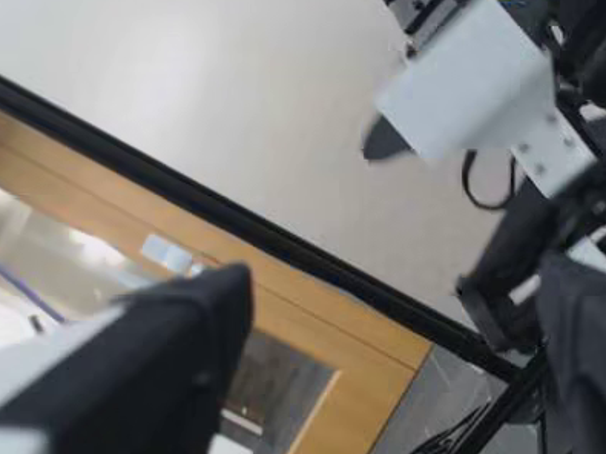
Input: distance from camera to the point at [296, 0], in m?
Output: 0.836 metres or so.
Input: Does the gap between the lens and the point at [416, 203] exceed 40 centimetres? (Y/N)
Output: Y
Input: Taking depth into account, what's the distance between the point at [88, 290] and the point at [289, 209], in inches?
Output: Roughly 142.2 inches in a straight line.
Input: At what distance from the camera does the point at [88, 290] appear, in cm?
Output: Around 435.2 centimetres.
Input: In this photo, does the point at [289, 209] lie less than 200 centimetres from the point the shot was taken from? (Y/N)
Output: Y
